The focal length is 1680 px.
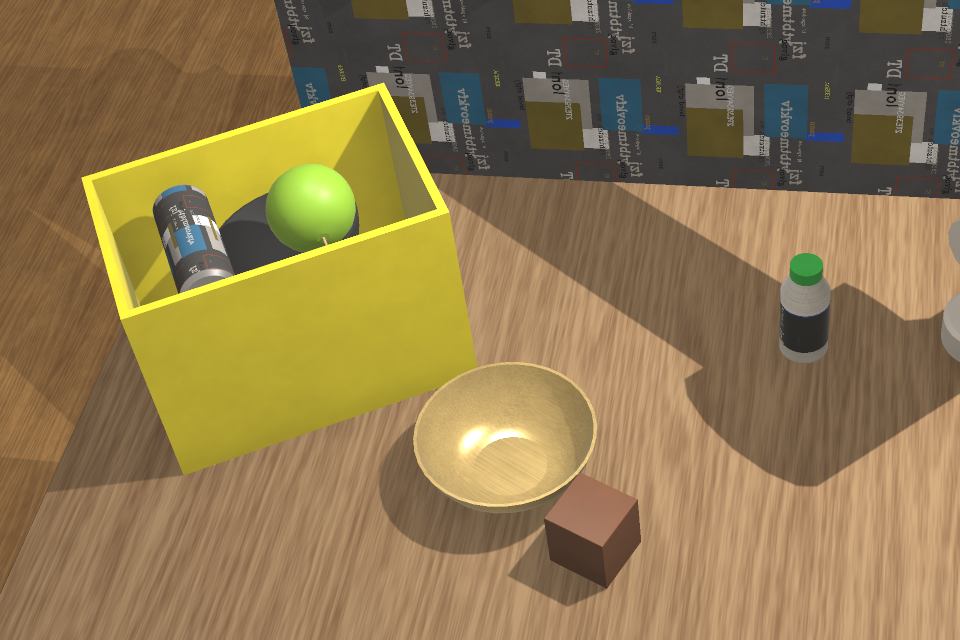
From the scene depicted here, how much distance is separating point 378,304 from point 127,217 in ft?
0.90

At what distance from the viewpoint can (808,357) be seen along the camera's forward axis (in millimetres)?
1596

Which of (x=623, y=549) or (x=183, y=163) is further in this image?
(x=183, y=163)

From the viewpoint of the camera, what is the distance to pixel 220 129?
3.33 meters

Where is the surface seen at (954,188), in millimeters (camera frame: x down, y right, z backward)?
(-170, 612, -2163)

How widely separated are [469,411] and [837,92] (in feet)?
2.53

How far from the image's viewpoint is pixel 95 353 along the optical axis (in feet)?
9.69

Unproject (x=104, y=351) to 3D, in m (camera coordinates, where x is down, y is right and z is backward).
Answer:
(0.056, -0.662, -2.955)

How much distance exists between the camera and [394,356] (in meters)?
1.58

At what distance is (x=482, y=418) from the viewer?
5.198ft

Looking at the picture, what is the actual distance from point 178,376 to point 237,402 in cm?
7.2

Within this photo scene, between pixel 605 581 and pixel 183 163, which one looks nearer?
pixel 605 581

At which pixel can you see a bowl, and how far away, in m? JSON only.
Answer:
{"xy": [505, 436], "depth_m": 1.579}

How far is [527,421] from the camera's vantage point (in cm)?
158.2

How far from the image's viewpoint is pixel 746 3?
6.602 ft

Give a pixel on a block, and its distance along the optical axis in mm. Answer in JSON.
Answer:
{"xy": [593, 530], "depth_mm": 1423}

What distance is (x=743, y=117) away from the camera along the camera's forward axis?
214.4 centimetres

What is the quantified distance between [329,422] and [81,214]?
1733 millimetres

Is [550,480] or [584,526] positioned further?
[550,480]
